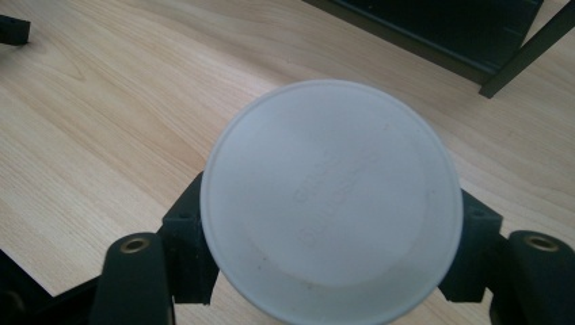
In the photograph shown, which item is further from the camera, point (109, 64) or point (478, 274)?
point (109, 64)

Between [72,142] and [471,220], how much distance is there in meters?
0.311

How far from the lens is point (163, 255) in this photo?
63 mm

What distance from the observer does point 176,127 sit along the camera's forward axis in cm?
26.9

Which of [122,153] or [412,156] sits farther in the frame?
[122,153]

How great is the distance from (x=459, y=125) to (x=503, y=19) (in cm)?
13.0

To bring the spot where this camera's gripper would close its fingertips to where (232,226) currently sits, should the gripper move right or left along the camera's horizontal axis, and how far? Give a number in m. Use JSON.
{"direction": "left", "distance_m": 0.022}

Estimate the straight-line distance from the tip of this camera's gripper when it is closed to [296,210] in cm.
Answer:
4.1

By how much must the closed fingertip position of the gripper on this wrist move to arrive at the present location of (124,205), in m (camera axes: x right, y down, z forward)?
(-0.145, 0.029, 0.132)

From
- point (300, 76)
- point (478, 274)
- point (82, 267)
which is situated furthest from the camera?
point (300, 76)

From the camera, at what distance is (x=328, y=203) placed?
72 millimetres

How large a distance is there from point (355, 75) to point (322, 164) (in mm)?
235

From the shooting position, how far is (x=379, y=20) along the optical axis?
293 mm

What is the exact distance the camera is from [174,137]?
266mm

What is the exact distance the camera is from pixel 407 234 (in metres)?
0.069

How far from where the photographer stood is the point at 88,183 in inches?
9.93

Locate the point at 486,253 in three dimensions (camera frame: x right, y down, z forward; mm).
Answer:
(50, 23, 73)

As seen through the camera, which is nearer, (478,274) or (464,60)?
(478,274)

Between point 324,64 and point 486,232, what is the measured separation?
0.248 meters

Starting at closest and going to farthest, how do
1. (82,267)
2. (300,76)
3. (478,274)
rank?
(478,274)
(82,267)
(300,76)

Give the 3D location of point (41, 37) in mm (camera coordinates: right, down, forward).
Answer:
(-262, -134, 313)

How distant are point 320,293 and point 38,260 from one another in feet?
0.875

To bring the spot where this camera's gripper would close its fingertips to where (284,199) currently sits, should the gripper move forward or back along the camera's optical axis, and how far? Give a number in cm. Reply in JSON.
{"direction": "back", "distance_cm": 4.0}

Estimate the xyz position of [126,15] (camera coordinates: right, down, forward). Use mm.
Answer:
(-176, -162, 322)

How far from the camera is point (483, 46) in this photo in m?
0.279

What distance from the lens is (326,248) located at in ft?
0.225

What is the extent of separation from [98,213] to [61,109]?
0.117 metres
